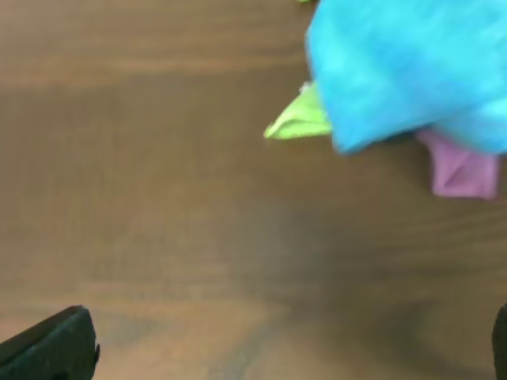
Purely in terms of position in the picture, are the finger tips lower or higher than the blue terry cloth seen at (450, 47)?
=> In the picture, the finger tips appear lower than the blue terry cloth seen at (450, 47).
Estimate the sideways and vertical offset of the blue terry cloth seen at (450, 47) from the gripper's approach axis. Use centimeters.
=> Aligning the claw with the blue terry cloth seen at (450, 47) in the gripper frame takes 9.2 cm right and 4.6 cm up.
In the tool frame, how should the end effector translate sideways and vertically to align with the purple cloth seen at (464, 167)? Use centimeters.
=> To line the gripper up with the purple cloth seen at (464, 167) in its own frame, it should move 11.0 cm right and 2.6 cm down.
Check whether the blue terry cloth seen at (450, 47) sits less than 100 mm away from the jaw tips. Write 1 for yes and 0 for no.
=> 0
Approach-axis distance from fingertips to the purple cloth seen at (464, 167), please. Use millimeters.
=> 170 mm in the pointing direction.
